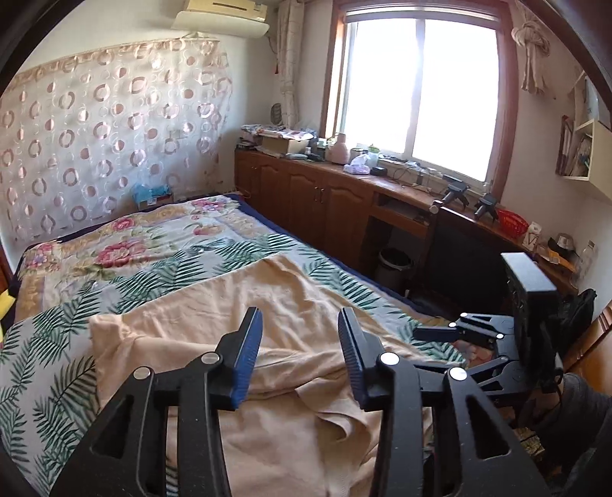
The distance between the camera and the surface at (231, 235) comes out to 109cm.
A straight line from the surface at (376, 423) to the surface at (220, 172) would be 229cm long.
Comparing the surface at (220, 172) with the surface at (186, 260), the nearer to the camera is the surface at (186, 260).
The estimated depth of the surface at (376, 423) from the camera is 19cm.
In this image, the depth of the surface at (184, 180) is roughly 186cm.
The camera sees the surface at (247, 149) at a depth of 201cm.
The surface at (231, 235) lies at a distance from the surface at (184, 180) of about 120cm.
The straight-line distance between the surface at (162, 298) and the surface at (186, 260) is 11cm.
